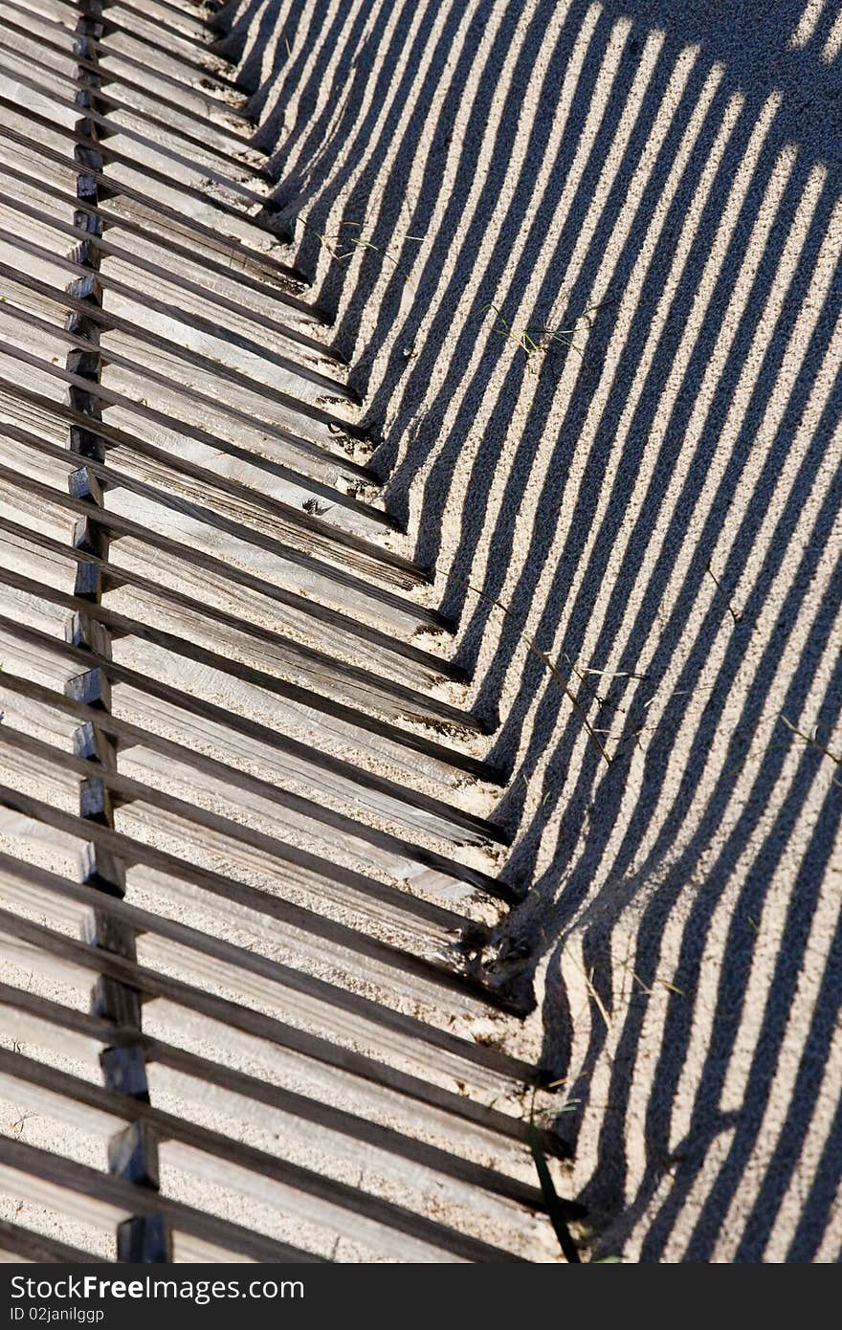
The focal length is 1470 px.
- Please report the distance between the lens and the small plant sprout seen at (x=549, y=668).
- 2.04 metres.
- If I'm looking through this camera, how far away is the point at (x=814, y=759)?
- 1.78 metres.
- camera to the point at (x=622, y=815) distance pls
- 1.89 metres.
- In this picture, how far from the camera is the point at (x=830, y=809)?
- 1.75 metres.
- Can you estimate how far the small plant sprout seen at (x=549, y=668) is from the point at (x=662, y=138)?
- 0.80 metres.
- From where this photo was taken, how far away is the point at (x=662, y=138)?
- 2.14 metres.
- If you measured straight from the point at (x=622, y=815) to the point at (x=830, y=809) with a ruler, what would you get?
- 0.27 metres.
